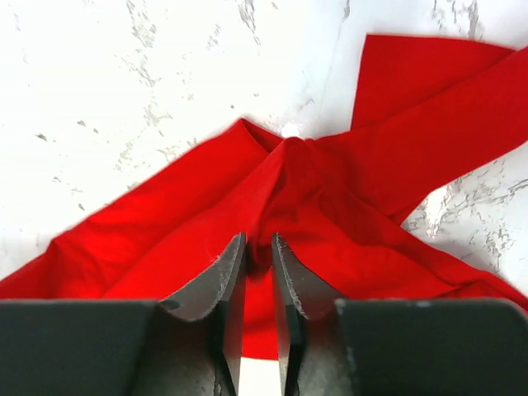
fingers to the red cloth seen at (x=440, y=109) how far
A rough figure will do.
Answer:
Distance is 6 inches.
